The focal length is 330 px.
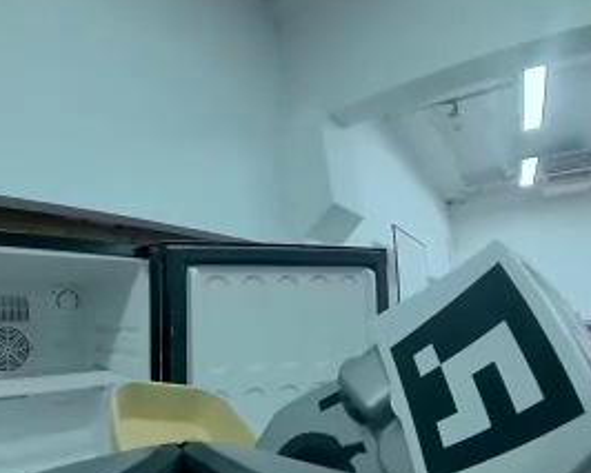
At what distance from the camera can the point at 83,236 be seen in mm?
923

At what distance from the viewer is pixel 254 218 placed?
4.949 feet

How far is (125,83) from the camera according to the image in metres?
1.050

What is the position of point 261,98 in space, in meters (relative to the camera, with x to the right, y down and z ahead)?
(-0.153, -0.734, 1.778)

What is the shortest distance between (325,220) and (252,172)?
0.460 m

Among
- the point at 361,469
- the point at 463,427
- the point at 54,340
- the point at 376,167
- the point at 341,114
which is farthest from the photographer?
the point at 376,167

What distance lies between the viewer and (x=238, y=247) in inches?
21.15

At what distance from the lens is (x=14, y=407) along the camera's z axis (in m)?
0.405

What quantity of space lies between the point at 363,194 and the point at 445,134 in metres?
2.702

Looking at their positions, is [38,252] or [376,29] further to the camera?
[376,29]

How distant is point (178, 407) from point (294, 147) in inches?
67.85

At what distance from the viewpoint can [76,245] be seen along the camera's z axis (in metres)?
0.405

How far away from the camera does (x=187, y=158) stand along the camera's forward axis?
1240 mm

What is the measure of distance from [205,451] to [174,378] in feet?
1.350

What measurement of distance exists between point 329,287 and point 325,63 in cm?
170.7

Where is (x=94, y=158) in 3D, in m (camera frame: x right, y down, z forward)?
(-0.591, -0.260, 0.895)

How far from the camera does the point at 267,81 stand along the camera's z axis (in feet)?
6.161

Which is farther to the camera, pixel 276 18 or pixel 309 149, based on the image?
pixel 276 18

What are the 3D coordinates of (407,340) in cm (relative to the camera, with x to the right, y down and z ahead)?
(4.2, 3.7, 12.4)

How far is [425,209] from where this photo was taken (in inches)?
176.45

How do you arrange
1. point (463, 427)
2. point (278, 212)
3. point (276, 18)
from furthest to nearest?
point (276, 18) > point (278, 212) > point (463, 427)

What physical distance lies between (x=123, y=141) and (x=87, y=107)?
16.0 cm

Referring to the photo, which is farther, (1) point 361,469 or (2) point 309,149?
(2) point 309,149
